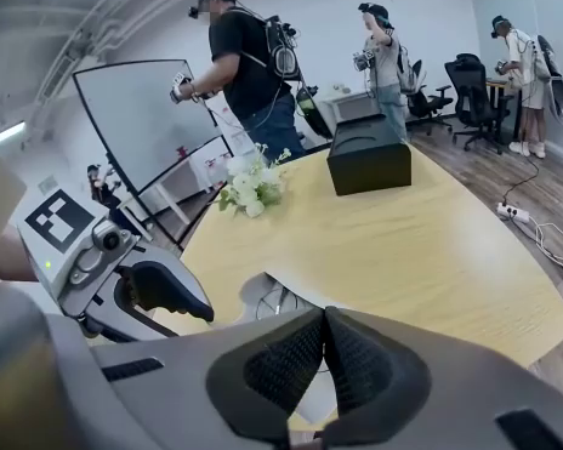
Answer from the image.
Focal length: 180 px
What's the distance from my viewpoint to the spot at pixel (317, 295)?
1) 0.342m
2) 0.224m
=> 2
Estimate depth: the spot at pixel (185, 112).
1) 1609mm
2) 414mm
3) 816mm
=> 1
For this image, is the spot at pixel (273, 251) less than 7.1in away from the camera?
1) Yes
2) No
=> 2
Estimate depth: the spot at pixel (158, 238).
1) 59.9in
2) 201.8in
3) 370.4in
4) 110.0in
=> 4
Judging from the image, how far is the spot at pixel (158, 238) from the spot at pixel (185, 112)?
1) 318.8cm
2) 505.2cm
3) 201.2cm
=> 3
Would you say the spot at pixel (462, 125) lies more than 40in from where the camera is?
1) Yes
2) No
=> 1
